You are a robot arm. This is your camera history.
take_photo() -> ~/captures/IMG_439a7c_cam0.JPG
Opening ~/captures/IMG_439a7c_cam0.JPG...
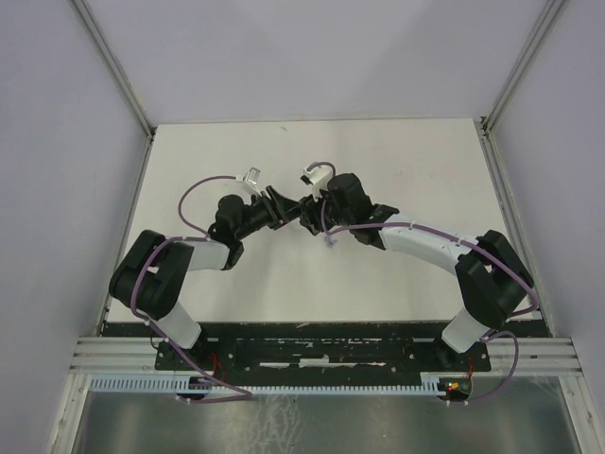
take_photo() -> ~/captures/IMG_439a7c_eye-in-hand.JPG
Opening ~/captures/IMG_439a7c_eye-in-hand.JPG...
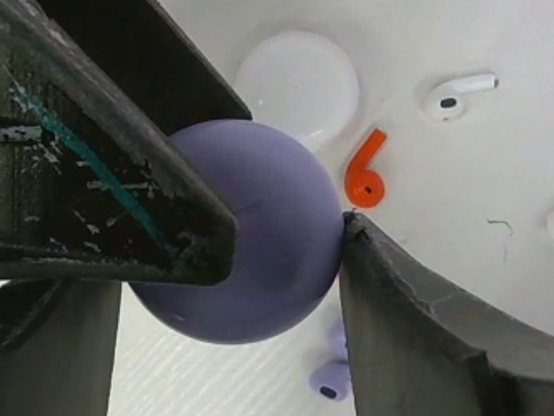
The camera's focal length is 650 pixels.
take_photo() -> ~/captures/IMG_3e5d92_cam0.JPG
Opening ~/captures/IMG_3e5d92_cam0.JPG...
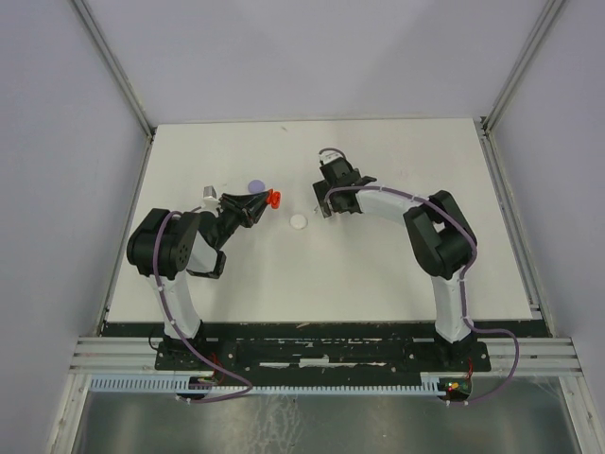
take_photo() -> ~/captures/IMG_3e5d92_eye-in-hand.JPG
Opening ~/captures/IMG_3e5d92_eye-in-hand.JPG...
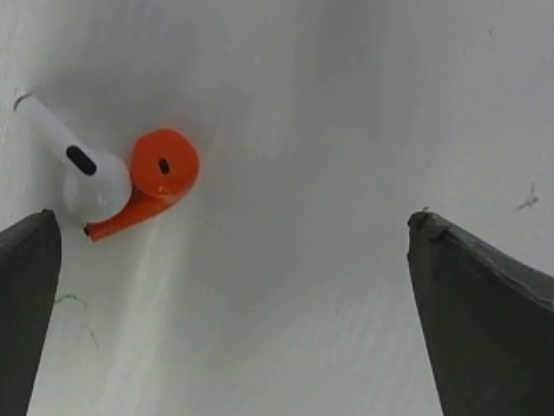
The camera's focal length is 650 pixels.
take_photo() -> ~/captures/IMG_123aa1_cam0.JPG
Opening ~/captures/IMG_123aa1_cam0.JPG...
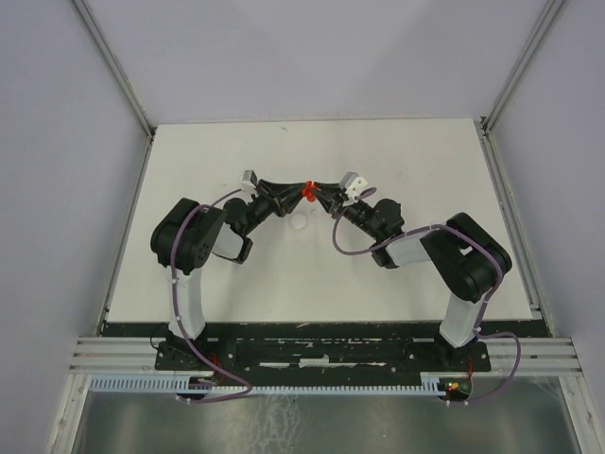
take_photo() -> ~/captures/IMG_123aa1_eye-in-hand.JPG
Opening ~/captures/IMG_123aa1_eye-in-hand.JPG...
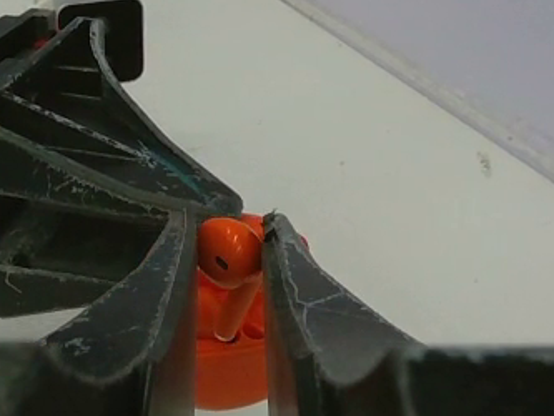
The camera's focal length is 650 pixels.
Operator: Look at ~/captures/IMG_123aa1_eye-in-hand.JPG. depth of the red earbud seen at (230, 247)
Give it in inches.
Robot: I'd estimate 5.6in.
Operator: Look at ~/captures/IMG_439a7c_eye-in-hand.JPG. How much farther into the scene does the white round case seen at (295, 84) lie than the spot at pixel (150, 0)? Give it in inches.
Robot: The white round case seen at (295, 84) sits 4.6in further back.
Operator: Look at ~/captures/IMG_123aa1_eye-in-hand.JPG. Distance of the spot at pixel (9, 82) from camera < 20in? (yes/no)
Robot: Yes
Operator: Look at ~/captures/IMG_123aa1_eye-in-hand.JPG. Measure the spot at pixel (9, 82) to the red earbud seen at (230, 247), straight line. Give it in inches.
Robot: It comes to 3.7in.
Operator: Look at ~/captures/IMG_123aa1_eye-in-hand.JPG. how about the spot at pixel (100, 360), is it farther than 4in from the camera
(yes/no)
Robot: No
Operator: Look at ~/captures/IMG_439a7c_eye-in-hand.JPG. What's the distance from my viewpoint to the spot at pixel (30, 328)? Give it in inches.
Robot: It's 3.2in away.
